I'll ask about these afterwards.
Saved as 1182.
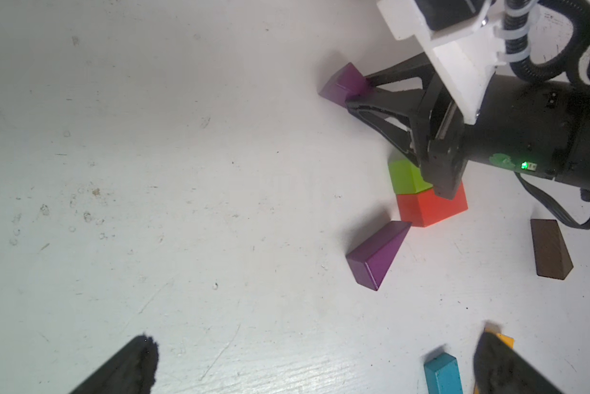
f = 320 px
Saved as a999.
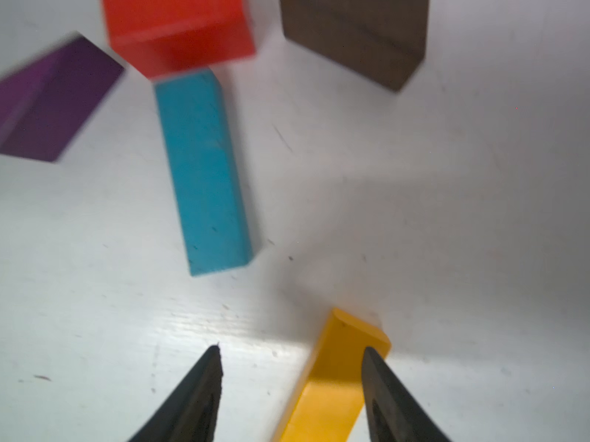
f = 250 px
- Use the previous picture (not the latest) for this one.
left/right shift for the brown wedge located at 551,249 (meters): right by 0.276
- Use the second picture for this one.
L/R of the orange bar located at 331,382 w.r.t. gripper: right
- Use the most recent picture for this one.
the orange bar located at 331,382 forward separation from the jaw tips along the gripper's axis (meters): 0.011
